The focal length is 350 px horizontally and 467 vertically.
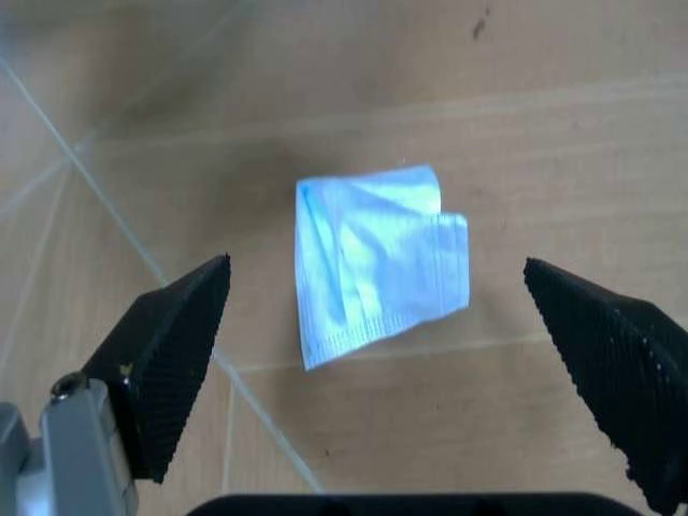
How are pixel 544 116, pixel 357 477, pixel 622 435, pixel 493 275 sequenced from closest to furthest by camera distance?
pixel 622 435 → pixel 357 477 → pixel 493 275 → pixel 544 116

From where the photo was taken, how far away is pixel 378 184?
22.0cm

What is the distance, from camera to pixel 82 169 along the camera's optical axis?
256 millimetres

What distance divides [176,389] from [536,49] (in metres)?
0.30

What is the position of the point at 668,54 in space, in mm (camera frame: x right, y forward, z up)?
(240, 252, 114)

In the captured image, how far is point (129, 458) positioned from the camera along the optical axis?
0.07 metres

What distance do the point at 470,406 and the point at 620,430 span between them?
0.09 metres

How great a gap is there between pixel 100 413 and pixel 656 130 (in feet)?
1.03

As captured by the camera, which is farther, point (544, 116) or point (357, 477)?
point (544, 116)

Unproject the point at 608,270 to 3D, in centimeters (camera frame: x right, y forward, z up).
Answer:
(15.2, 19.5, -0.4)

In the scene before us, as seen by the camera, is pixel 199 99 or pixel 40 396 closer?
pixel 40 396

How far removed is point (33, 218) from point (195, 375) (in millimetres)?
236

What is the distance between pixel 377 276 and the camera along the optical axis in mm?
200

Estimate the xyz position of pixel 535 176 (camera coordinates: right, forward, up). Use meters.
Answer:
(0.126, 0.223, 0.041)

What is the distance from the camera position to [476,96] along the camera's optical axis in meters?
0.25

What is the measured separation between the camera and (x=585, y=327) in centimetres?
9.4

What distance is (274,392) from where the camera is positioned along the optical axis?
0.19 meters

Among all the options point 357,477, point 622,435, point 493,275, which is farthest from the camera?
point 493,275

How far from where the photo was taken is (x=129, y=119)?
271 millimetres

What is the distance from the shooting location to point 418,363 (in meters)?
0.18

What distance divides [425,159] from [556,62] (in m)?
0.12

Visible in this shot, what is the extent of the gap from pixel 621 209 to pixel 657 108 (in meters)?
0.08

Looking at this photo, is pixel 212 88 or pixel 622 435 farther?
pixel 212 88
